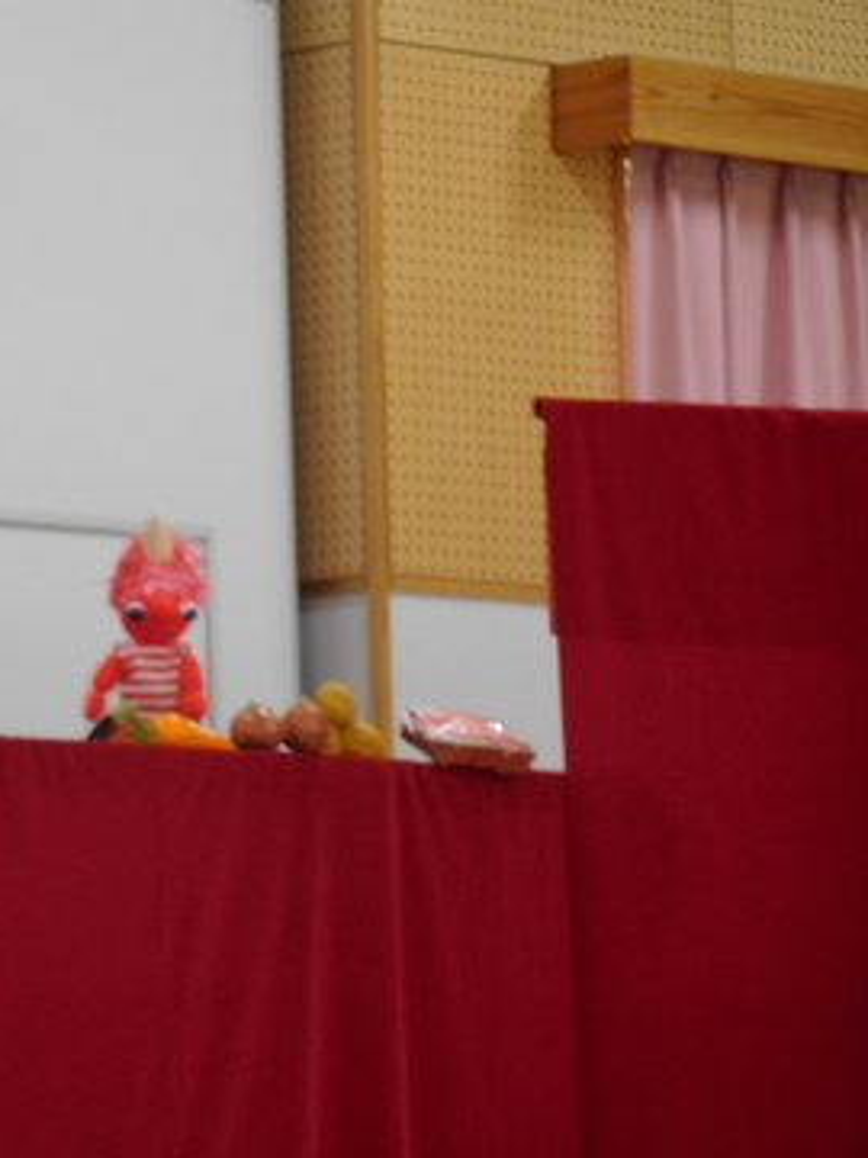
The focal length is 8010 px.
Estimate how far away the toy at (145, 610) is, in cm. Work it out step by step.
Opposite edges: (152, 518), (149, 717)
Real span: about 23.3 cm
Span in the image = sqrt((152 - 149)^2 + (717 - 518)^2) = 199 px
Distance from the camera = focal length * real span / span in the image = 8010 * 23.3 / 199 = 937.9 cm
